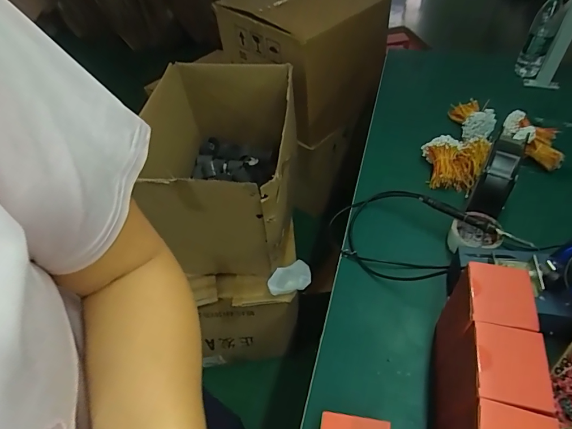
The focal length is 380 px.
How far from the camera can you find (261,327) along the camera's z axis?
1216 mm

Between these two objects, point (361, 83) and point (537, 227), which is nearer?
point (537, 227)

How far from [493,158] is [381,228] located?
0.791 feet

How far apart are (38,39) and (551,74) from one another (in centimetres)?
123.9

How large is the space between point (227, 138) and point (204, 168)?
12.8cm

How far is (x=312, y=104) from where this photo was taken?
4.964ft

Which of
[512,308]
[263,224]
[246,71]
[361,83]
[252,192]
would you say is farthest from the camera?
[361,83]

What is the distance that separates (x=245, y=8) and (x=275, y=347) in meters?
1.04

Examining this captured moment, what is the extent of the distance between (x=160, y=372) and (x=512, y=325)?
1.222ft

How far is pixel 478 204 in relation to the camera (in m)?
0.69

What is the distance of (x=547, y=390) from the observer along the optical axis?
364mm

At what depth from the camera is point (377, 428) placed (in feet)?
1.50

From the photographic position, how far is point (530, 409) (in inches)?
14.13

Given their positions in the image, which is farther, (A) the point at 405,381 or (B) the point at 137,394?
(A) the point at 405,381

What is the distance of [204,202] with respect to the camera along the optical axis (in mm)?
899

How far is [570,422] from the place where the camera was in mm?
478

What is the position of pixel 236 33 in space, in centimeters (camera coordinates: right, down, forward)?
(-16.4, -60.4, 128.5)

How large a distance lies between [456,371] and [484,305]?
102 mm

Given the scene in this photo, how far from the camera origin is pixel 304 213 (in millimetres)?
1660

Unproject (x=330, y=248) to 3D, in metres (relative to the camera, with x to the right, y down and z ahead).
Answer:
(0.193, 0.148, 1.643)

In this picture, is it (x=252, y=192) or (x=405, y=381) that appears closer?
(x=405, y=381)

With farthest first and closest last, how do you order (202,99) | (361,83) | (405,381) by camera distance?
1. (361,83)
2. (202,99)
3. (405,381)

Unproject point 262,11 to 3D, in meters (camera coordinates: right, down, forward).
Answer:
(-0.068, -0.591, 1.118)
